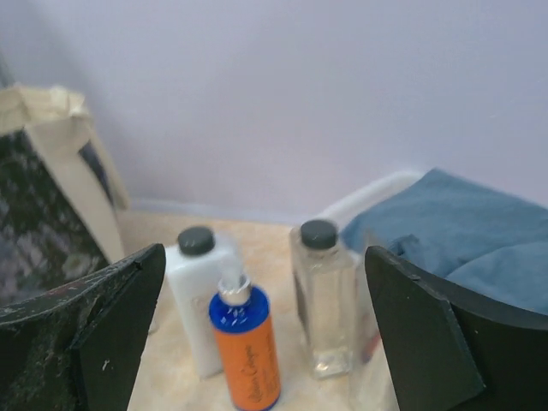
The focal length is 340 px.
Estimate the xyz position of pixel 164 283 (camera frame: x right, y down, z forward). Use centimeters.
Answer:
(-17.6, 12.2, 54.1)

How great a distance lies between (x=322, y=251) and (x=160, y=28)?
1.694ft

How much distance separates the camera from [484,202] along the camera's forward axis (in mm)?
443

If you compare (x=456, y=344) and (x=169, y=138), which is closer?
(x=456, y=344)

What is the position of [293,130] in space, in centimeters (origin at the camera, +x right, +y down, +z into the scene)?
(3.5, -14.0, 60.5)

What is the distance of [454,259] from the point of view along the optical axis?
0.384m

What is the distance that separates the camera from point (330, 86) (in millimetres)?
549

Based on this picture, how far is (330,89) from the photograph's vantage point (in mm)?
550

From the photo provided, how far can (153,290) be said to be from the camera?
139 mm

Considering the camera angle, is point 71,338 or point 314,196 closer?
point 71,338

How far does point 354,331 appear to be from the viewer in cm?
32.2

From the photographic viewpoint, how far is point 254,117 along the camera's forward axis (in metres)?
0.616

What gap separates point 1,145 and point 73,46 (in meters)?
0.458

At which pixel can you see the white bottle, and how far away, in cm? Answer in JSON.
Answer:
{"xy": [197, 303], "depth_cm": 33.2}

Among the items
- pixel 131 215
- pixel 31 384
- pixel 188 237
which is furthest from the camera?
pixel 131 215

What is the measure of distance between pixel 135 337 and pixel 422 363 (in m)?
0.096

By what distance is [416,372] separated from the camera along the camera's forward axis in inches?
4.02

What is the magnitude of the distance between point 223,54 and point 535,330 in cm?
60.7
